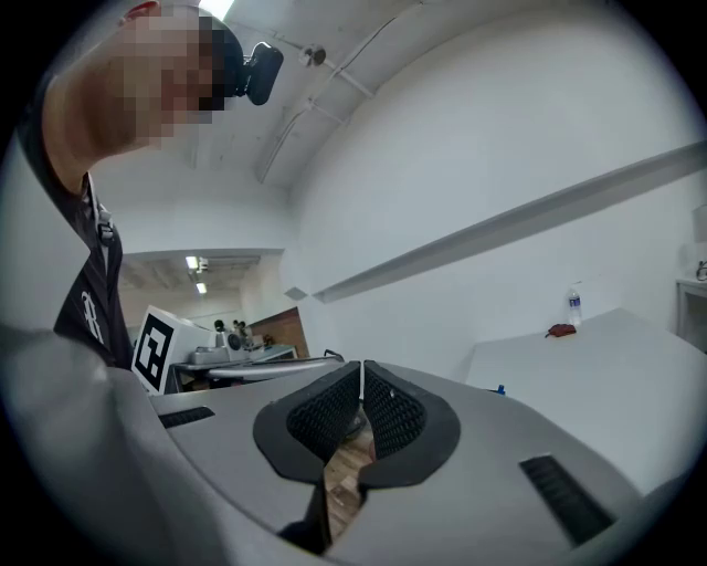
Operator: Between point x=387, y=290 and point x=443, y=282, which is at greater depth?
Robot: point x=387, y=290
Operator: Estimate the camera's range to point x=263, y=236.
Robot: 1.6 m
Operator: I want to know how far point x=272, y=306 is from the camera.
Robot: 2.8 m
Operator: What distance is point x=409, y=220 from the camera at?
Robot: 1.0 m
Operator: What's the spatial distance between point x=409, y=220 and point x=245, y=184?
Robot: 1.9 m
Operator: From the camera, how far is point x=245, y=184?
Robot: 1.6 m
